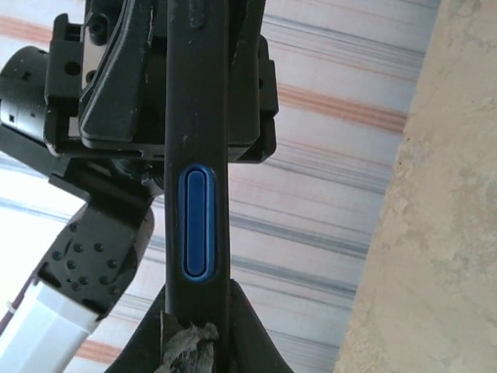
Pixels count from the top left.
- camera to the frayed grey scrap at (185, 349) distance pls
Give it in cm. Return JSON.
- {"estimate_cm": 6.6}
- What's your best estimate of how long the blue oblong button at (197, 222) is in cm? Return JSON.
- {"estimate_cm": 2.2}
- What distance separates the blue oblong button at (197, 222) from the camera in cm? Return JSON.
- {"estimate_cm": 7.3}
